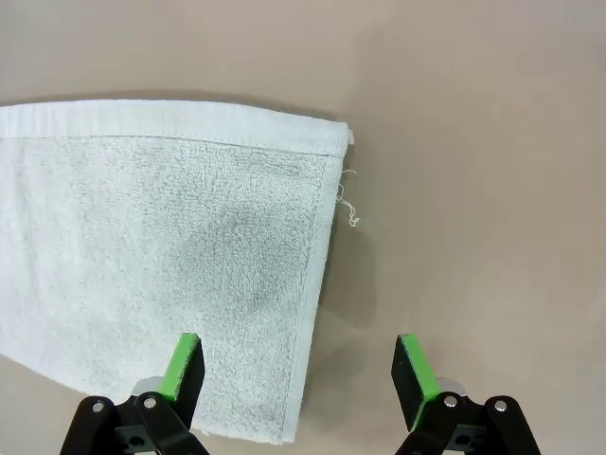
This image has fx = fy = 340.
The distance between the camera and the spot at x=361, y=87 comes out to 126mm.
The distance between the camera and the towel located at x=169, y=245 comes out to 149mm.
Depth comparison of the spot at x=208, y=34 and the spot at x=413, y=272: the farther is the spot at x=413, y=272.
Straight-line distance, the spot at x=579, y=270 to the towel located at x=169, y=245: 215mm.
Checking the spot at x=579, y=270 against the spot at x=349, y=39, the farther from the camera turns out to be the spot at x=579, y=270.
The camera is separated from the spot at x=385, y=188 by 139mm.
Measured in 3D, the distance from the spot at x=349, y=39 to the spot at x=562, y=236 is 140mm.
The spot at x=562, y=236 appears at a camera distance of 141mm.
